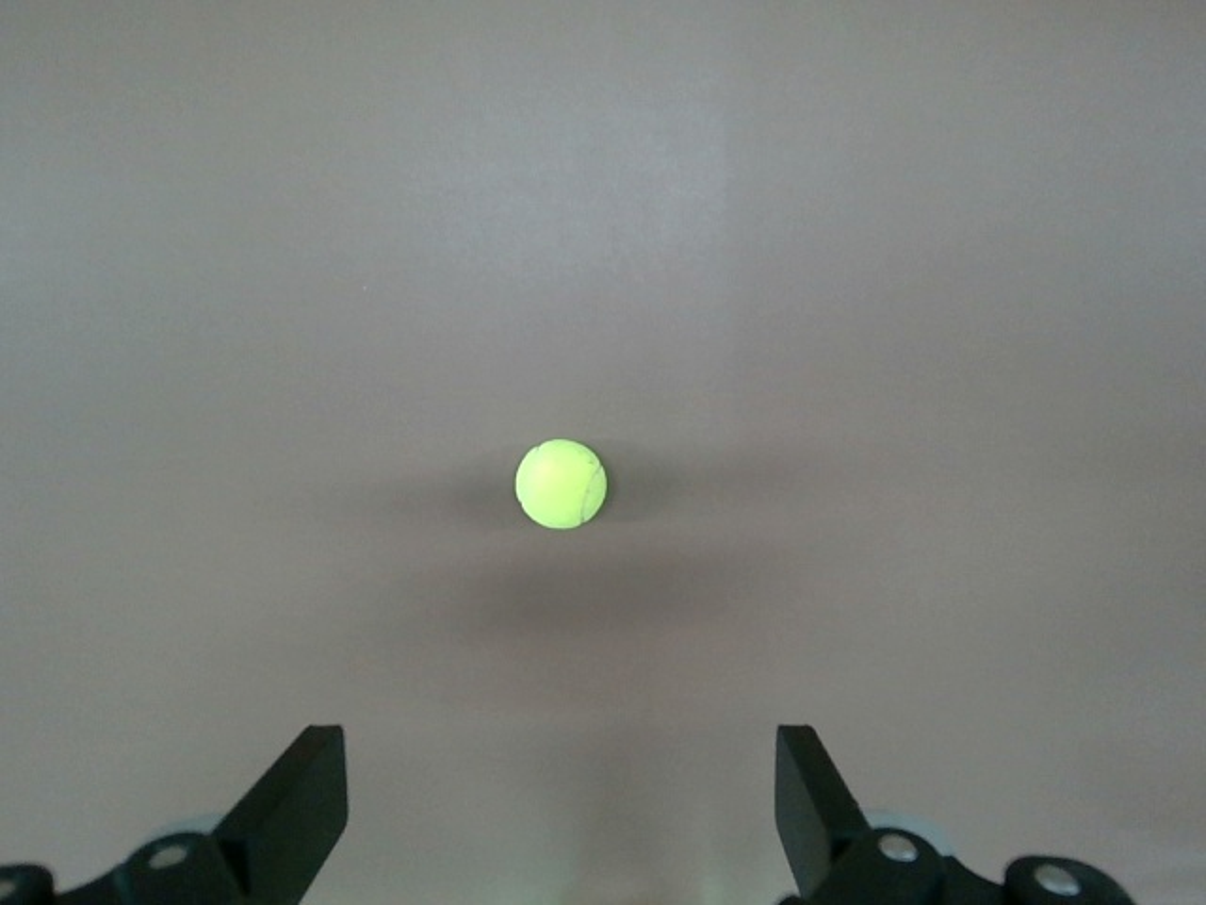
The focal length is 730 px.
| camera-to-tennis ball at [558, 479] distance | 52cm |
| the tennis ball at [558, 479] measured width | 6cm |
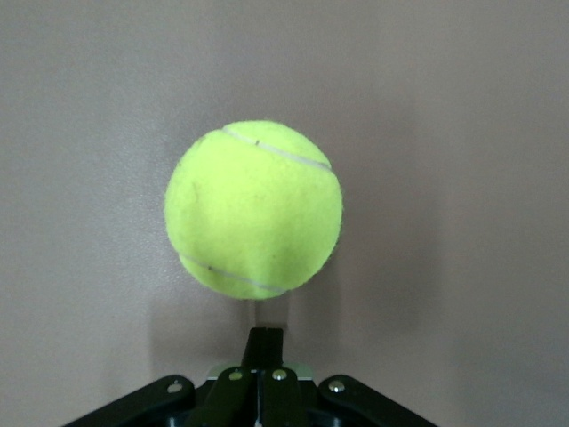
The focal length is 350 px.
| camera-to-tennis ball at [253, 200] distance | 11cm |
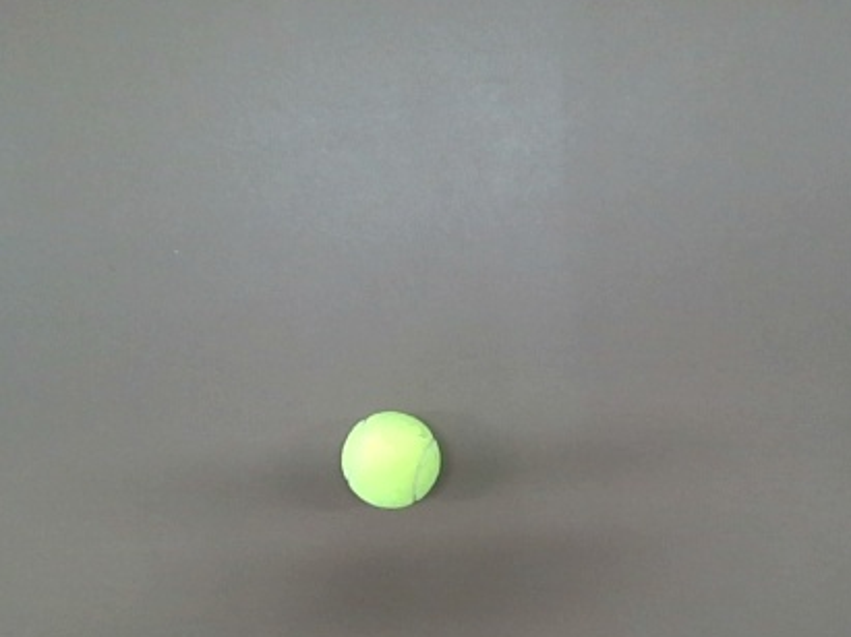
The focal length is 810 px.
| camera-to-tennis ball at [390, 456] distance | 53cm |
